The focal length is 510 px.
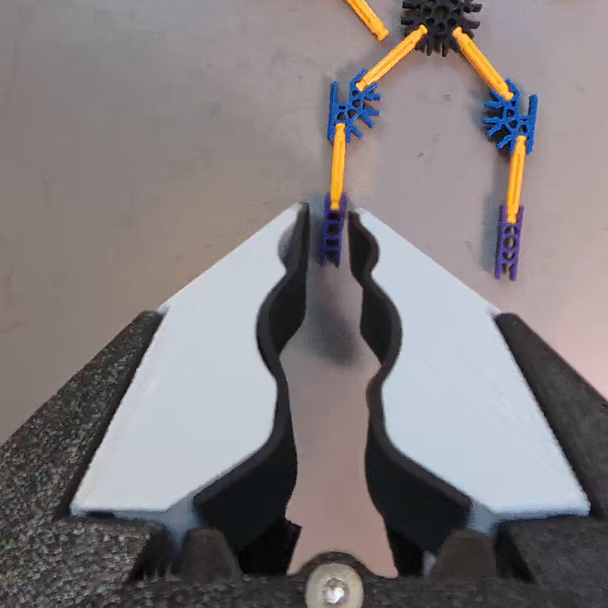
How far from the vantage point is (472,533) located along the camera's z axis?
6.3cm

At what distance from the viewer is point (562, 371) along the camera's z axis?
0.083 m

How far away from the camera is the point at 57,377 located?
16.8 centimetres

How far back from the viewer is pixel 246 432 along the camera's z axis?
76mm

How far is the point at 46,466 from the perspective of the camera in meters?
0.073

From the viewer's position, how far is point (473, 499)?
0.215ft

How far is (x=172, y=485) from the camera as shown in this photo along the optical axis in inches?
2.73

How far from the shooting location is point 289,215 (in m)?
0.128

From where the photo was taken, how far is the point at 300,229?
0.123 metres
